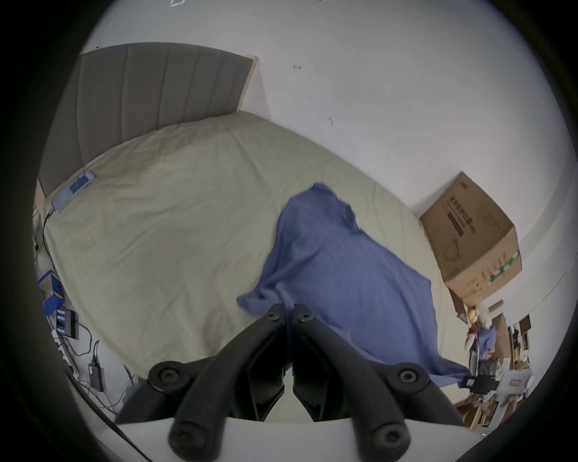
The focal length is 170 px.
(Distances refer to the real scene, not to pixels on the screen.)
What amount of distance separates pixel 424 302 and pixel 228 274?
2.049ft

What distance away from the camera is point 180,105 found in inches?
18.61

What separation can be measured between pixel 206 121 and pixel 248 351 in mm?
869

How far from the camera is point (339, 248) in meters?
0.420

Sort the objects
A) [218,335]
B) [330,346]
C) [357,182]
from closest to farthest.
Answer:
[330,346], [218,335], [357,182]

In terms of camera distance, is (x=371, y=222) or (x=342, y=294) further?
(x=371, y=222)

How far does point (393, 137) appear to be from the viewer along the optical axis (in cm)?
79.8

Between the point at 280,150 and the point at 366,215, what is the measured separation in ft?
1.424

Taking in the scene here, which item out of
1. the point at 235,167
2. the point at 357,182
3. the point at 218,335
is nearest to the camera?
the point at 218,335

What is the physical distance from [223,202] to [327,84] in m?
0.925

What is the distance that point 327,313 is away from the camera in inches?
11.63

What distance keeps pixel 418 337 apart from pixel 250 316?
0.476 meters

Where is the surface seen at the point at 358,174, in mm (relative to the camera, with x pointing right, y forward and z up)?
(406, 907, 334)

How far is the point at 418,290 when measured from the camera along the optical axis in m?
0.463

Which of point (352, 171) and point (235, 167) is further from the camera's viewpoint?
point (352, 171)

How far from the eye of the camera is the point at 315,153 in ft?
2.684

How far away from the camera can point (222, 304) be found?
234 mm

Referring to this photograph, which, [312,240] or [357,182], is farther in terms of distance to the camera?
[357,182]

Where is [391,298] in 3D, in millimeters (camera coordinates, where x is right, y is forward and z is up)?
(276, 386, -182)

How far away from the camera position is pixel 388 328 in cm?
32.1

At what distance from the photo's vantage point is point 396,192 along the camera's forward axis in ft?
3.310

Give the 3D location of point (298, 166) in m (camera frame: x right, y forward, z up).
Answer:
(0.034, 0.623, 0.249)

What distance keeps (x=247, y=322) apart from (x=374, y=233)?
1.621 feet
